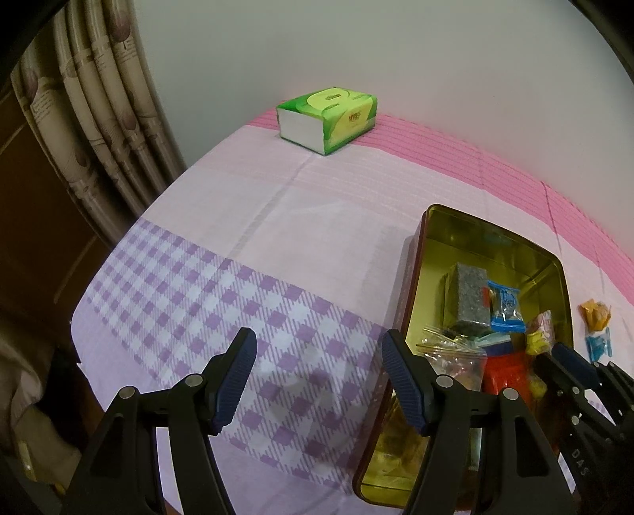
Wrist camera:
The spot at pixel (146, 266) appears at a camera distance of 22.6 centimetres.
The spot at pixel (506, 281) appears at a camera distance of 20.3 centimetres.
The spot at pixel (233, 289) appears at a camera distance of 20.7 centimetres.
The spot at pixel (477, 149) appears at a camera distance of 33.4 centimetres.
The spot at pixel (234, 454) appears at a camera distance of 13.4 centimetres.
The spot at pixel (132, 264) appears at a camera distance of 22.8 centimetres.
